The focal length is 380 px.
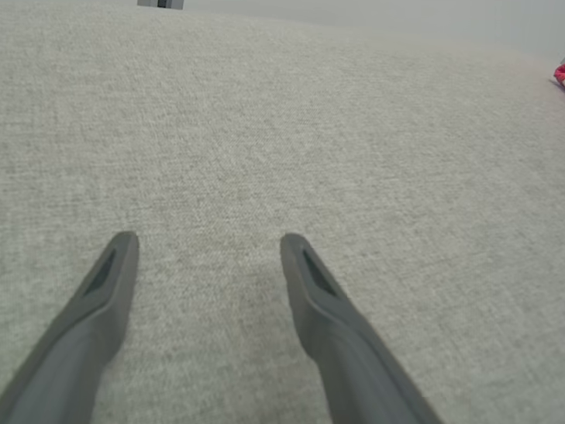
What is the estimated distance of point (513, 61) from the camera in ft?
1.291

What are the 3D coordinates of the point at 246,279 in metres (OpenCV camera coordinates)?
(-0.010, 0.019, 0.109)

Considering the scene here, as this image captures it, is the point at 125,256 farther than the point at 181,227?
No

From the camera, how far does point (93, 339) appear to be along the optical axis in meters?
0.071

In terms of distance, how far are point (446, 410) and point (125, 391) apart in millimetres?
81

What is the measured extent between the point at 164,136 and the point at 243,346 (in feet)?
0.282

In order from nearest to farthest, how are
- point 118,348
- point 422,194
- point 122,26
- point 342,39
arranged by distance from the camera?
1. point 118,348
2. point 422,194
3. point 122,26
4. point 342,39

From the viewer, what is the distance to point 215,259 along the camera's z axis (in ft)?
0.362

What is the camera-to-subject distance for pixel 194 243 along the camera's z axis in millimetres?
112

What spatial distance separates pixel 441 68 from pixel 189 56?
0.636 ft

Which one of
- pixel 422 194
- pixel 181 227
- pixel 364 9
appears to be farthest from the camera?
pixel 364 9

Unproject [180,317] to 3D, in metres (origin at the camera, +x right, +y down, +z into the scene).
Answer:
(-0.026, 0.027, 0.095)

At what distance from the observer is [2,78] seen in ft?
0.459

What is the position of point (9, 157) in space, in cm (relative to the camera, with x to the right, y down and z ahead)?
(-8.9, -1.8, 11.2)

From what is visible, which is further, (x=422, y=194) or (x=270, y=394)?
(x=422, y=194)

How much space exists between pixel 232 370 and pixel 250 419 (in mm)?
12

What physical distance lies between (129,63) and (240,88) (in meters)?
0.056

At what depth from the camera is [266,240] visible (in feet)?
0.400

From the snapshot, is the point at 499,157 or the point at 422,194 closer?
the point at 422,194

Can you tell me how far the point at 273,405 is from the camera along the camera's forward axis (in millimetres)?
89

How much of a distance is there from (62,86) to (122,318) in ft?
0.383

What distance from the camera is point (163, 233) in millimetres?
111

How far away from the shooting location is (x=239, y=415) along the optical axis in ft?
0.279
